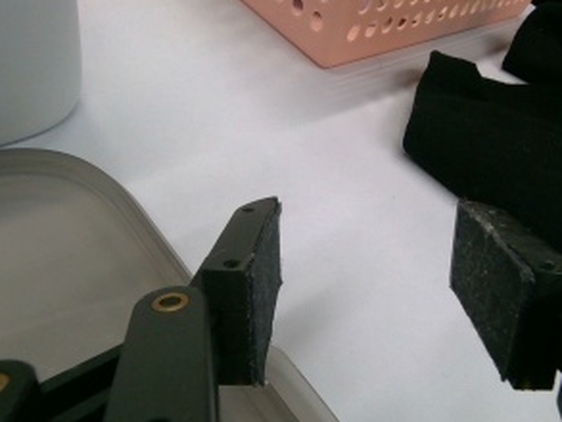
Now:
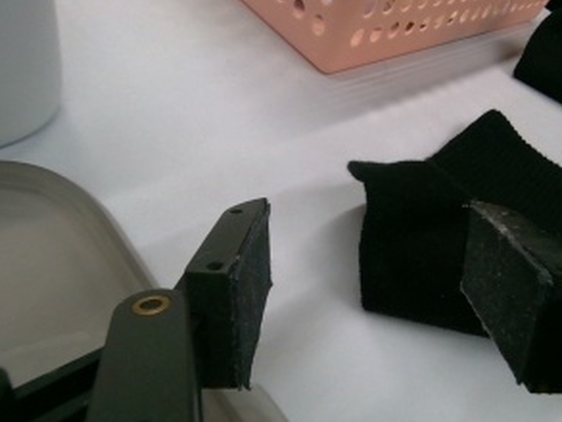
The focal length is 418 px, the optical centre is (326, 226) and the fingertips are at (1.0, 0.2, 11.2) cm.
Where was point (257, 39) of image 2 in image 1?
[258, 36]
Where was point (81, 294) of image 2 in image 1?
[114, 272]
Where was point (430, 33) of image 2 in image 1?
[422, 28]
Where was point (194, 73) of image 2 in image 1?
[200, 69]
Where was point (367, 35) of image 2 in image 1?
[362, 31]
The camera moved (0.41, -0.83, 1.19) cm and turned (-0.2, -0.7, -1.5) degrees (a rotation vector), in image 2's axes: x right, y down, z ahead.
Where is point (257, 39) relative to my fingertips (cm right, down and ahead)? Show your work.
Same point in image 1: (258, 36)
Lens distortion: small, but there's too little parallax to triangulate reliably
Depth by eye ≈ 22.2 cm
Right of the camera = (x - centre x) · depth / focal length = (257 - 326) · 22.2 / 418 = -3.7 cm
Down from the camera = (y - centre y) · depth / focal length = (39 - 226) · 22.2 / 418 = -9.9 cm
From the fingertips = (right, down, depth) - fingertips = (-3.7, -9.9, 22.2) - (1.0, 0.2, 11.2) = (-4.7, -10.1, 11.0) cm
Between the fingers? no
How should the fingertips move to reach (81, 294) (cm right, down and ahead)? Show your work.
Same point in image 1: (114, 272)
Lens distortion: small
With the camera's turn undone = (114, 272) rotated by (0.2, 0.7, 1.5) degrees = (119, 265)
Shift in x = 119 - 81 = 38 px
Pixels from centre = 119 - 326 = -207 px
Depth = (focal length · move right - pixels from centre · move ahead) / shift = (418 · 0.41 - (-207) · 1.19) / 38 = (171.38 - (-246.33)) / 38 = 417.71 / 38 = 11.0 cm
Right of the camera = (x - centre x) · depth / focal length = (81 - 326) · 11.0 / 418 = -6.4 cm
Down from the camera = (y - centre y) · depth / focal length = (294 - 226) · 11.0 / 418 = 1.8 cm
From the fingertips = (right, down, depth) - fingertips = (-6.4, 1.8, 11.0) - (1.0, 0.2, 11.2) = (-7.4, 1.6, -0.2) cm
Between the fingers? no
